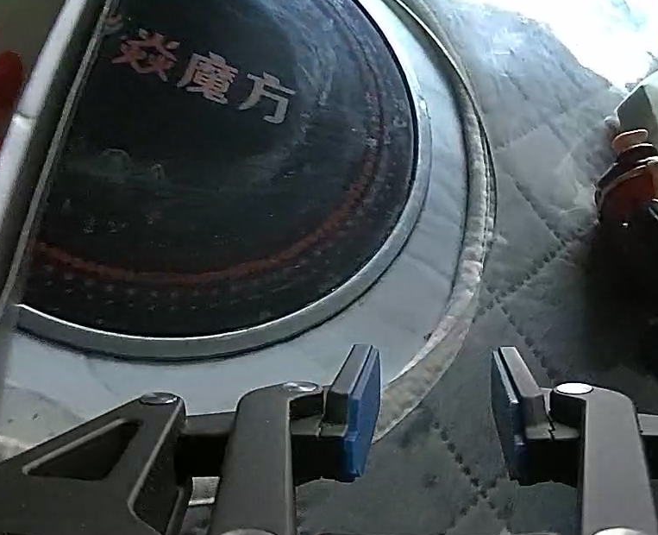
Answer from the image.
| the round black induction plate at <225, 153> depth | 235 mm. |
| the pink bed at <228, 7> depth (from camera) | No pink bed visible. |
